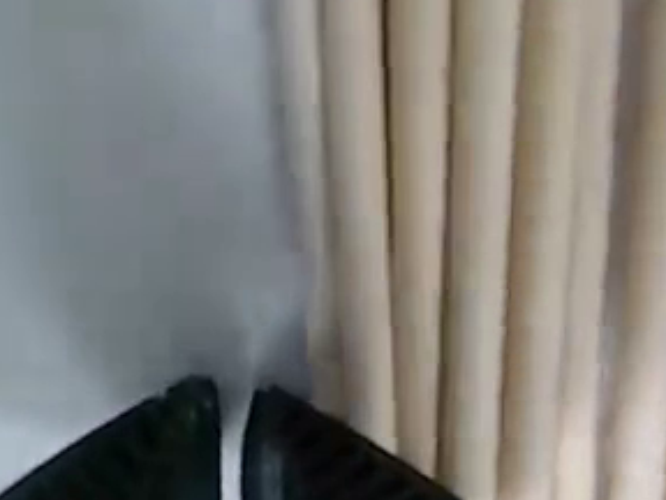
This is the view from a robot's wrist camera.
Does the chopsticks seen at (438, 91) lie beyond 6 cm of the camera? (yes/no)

yes

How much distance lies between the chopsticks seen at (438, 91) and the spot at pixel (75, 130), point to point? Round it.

4 cm

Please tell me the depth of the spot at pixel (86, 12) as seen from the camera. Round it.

11 cm

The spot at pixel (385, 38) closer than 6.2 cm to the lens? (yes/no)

no

